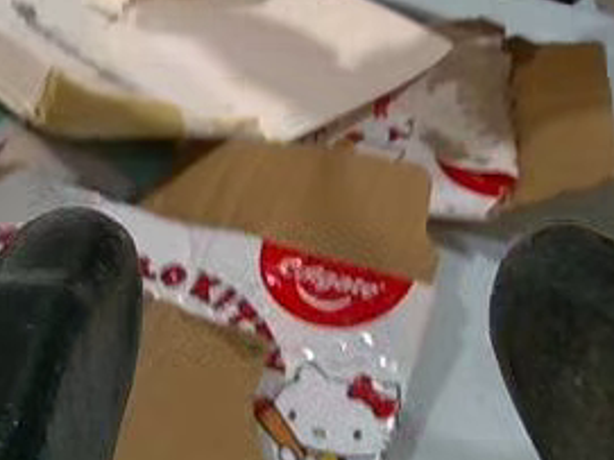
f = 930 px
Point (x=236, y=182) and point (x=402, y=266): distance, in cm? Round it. About 5 cm, straight-line.
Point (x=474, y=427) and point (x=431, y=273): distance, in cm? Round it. About 3 cm, straight-line.
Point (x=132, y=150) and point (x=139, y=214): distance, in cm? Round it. About 3 cm, straight-line.
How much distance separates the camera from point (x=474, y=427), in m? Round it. 0.21 m.
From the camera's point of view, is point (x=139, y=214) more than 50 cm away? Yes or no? No.
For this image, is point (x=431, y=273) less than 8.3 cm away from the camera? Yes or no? No.
